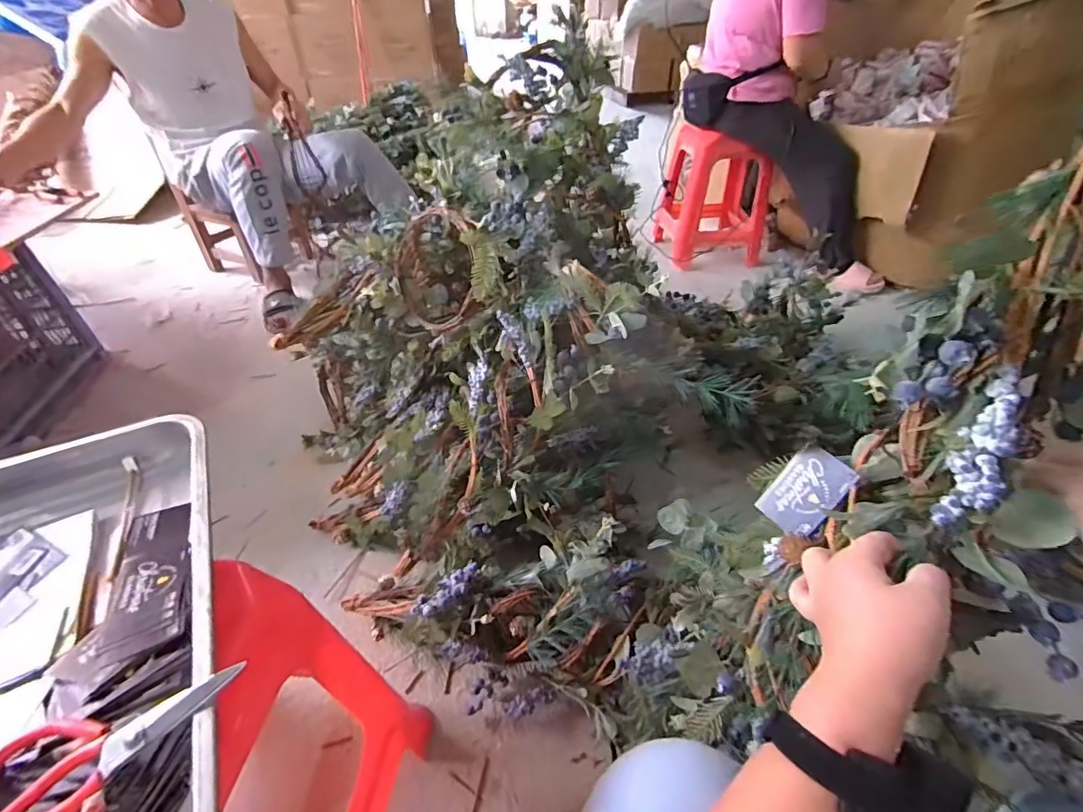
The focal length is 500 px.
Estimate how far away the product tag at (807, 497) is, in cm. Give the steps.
Edge pixels: (836, 457), (778, 527)
True size ≈ 7.8 cm
Size in the image = √((836 - 778)² + (527 - 457)²) = 91 px
Depth = focal length × true size / size in the image = 500 × 7.8 / 91 = 42.9 cm
